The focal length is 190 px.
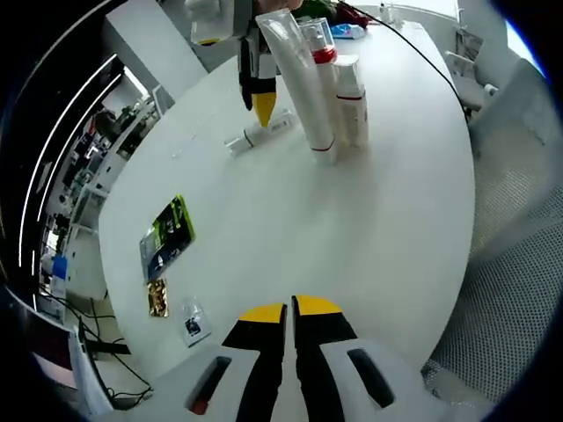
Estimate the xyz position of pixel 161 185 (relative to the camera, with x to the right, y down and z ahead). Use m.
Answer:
(-0.297, -0.063, 0.373)

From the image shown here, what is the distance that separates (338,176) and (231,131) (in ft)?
0.82

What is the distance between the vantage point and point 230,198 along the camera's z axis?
0.26 m

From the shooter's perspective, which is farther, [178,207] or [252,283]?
[178,207]

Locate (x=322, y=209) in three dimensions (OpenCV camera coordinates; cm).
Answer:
(4.1, -0.2, 20.6)

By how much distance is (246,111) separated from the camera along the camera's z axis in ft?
1.22

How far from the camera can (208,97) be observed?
55.1 cm

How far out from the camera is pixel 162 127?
621 mm

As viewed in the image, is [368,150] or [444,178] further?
[368,150]

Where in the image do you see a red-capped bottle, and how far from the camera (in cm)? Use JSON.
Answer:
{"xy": [324, 61], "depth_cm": 13.8}

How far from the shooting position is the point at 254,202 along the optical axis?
24.4 centimetres

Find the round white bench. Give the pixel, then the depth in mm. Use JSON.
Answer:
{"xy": [264, 237], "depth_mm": 216}

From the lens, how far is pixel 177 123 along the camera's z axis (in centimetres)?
54.6

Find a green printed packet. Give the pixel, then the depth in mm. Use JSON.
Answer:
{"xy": [167, 237], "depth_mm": 276}

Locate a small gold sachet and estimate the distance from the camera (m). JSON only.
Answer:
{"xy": [158, 297], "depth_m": 0.231}

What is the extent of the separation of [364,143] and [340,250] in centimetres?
14.1

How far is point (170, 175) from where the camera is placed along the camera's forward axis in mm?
374

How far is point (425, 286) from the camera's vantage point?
0.429ft

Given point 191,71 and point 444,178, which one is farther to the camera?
point 191,71

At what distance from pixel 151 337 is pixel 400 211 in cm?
41.8

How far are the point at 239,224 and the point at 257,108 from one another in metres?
0.15

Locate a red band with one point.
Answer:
(349, 98)

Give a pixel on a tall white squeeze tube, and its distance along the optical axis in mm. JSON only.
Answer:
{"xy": [299, 83], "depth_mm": 126}
